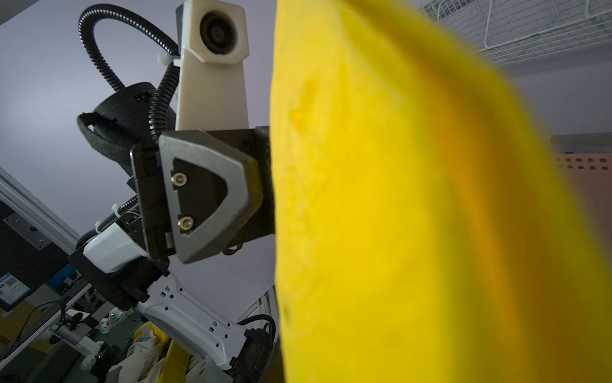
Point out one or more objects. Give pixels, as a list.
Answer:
- napkin (393, 209)

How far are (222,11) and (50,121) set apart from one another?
747 millimetres

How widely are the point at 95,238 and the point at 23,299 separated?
595 mm

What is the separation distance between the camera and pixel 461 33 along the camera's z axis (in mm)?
525

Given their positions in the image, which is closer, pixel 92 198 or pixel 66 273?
pixel 92 198

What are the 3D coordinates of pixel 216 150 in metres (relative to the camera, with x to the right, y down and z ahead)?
(-0.034, -0.015, 0.093)

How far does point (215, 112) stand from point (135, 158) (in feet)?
0.164

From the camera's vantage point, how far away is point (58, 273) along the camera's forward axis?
0.746 metres

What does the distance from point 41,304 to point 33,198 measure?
29.7 cm

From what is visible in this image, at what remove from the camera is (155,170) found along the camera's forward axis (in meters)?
0.142

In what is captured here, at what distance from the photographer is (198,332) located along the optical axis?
1.462ft

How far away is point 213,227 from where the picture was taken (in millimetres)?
103

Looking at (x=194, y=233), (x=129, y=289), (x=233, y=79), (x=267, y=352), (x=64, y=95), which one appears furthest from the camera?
(x=64, y=95)

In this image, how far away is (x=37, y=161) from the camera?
61.7 cm

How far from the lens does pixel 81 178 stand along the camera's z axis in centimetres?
64.7

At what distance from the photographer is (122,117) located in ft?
0.616

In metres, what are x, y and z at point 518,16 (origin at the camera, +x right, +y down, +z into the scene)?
(0.396, -0.305, 0.425)

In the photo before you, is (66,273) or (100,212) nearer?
(100,212)
